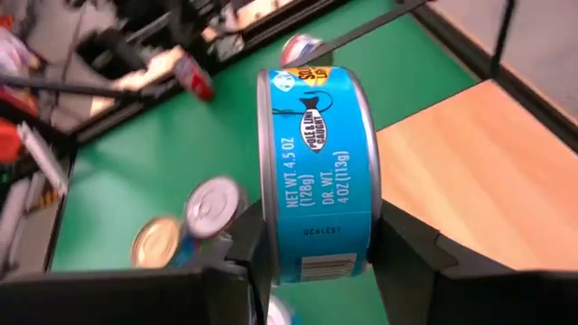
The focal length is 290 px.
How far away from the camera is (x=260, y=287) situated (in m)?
0.075

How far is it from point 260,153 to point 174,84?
1.862 feet

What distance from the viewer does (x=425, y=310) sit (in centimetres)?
6.7

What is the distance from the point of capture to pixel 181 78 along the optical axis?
48.1 cm

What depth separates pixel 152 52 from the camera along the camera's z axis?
1.290ft

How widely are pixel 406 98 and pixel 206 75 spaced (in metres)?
0.335

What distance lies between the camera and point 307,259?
92 mm

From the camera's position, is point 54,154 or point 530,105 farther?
point 54,154

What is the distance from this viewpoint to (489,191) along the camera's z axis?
0.865ft

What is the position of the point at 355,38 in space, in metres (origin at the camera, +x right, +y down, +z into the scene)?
(0.112, -0.203, 0.483)

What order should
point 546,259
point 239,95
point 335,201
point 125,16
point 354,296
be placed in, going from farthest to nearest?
point 239,95 > point 125,16 > point 354,296 > point 546,259 > point 335,201

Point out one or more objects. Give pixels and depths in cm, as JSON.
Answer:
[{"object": "teal tin", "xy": [316, 170], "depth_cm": 8.7}]

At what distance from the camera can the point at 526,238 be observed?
236 millimetres

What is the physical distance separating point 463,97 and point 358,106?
288 millimetres

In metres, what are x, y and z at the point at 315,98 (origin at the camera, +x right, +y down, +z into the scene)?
(0.009, -0.020, 0.095)

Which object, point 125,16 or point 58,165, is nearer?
point 125,16

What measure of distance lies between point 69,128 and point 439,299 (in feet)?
2.510

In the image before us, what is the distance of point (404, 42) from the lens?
44.6 cm
